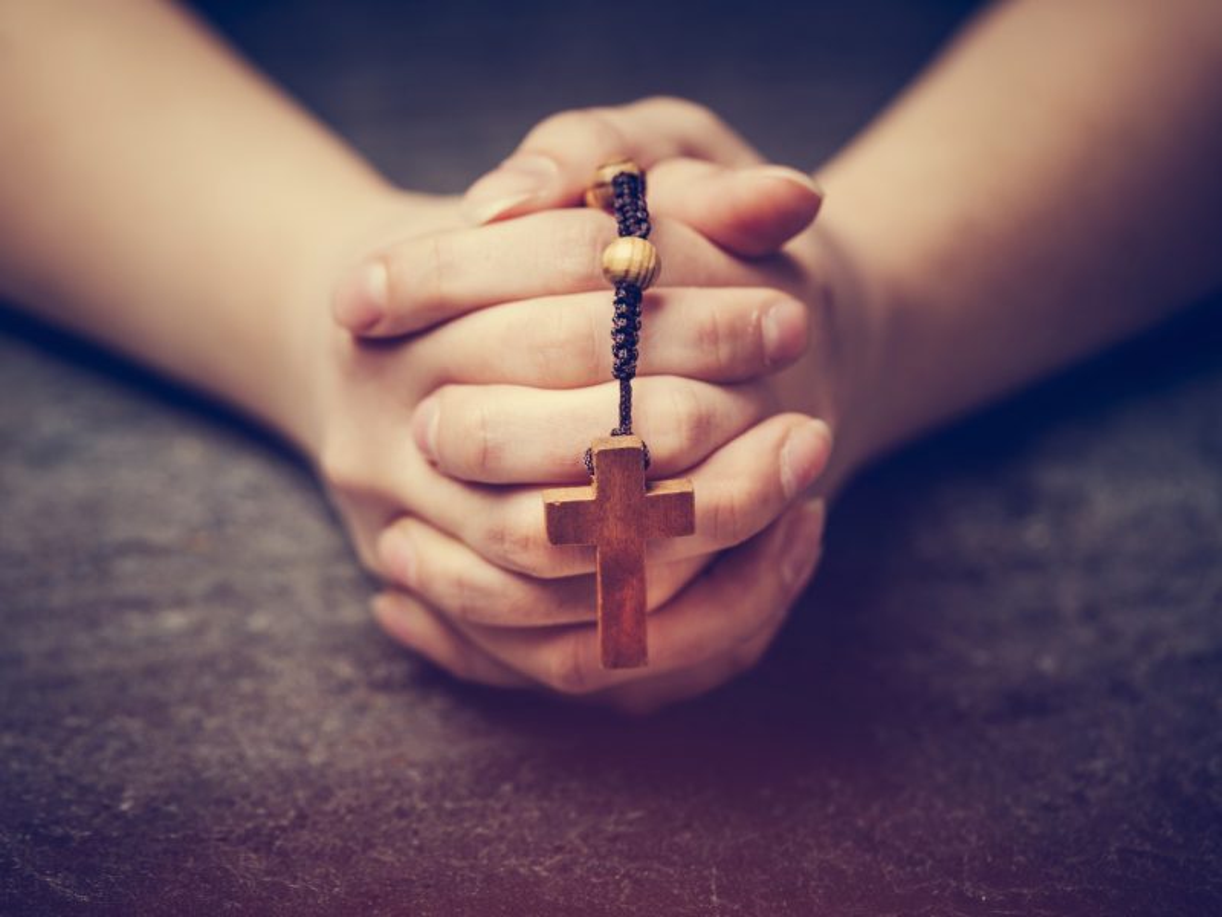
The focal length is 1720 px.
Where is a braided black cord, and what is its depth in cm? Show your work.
Position in the image: (625, 301)
Edges: (591, 476), (631, 173)
Size in the image = sqrt((631 - 591)^2 + (476 - 173)^2) = 306 px
Real size: about 5.5 cm
Distance from the camera = focal length * real size / size in the image = 1720 * 5.5 / 306 = 30.9 cm
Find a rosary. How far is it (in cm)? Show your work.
Position in the image: (622, 450)
Edges: (617, 665), (627, 161)
Size in the image = sqrt((627 - 617)^2 + (665 - 161)^2) = 504 px
Real size: about 9.0 cm
Distance from the camera = focal length * real size / size in the image = 1720 * 9.0 / 504 = 30.7 cm
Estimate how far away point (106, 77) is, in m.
0.407
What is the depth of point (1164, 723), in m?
0.336
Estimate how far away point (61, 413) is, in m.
0.422
